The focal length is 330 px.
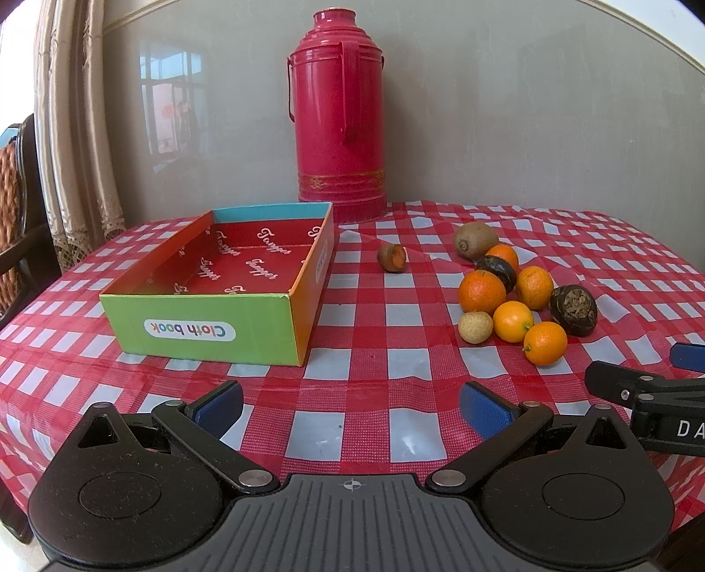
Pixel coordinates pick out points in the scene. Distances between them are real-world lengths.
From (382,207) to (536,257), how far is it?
265 mm

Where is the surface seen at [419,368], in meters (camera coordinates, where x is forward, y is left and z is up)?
(0.219, -0.046, -0.044)

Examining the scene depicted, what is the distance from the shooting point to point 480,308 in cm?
25.2

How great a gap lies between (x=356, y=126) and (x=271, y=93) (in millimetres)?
253

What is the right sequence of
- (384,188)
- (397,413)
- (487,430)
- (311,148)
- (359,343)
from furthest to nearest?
(384,188), (311,148), (359,343), (397,413), (487,430)

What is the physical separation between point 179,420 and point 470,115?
66.2 cm

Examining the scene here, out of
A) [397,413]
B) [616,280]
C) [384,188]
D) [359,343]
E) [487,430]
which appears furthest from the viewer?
[384,188]

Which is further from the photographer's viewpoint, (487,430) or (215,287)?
(215,287)

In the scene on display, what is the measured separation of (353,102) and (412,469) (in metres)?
0.434

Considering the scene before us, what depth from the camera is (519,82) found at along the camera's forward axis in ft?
1.582

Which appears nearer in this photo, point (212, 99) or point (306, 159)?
point (306, 159)

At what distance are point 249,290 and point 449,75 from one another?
53.8 cm

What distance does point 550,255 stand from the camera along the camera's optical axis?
1.248 ft

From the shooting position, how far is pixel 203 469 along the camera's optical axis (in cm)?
6.0

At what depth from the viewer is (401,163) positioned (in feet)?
1.935

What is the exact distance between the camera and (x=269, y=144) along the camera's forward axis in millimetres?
584

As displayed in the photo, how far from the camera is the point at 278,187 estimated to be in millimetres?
626

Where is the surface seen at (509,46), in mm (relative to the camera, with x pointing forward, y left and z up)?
(443, -310, 510)

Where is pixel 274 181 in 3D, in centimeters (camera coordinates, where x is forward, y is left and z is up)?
(61.9, 15.6, 24.8)

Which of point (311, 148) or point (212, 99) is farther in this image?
point (212, 99)

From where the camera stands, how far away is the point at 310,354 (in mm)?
237

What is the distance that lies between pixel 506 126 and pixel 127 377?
712 mm

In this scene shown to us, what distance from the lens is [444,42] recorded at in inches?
18.04
